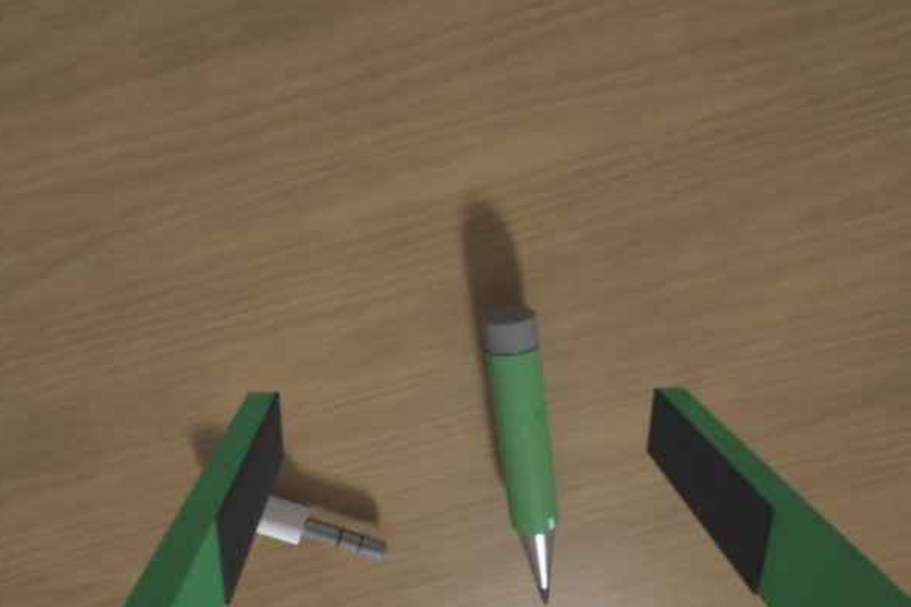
Query: In this wrist-cam shot, is the plug on the left or the right side of the fingers?
Result: Left
Query: Sighting down the gripper, is the marker within 2 centimetres of that line? Return a boolean.
Result: False
Query: From the tips of the fingers, how far is it to the point at [700, 595] in cm?
Result: 15.1 centimetres
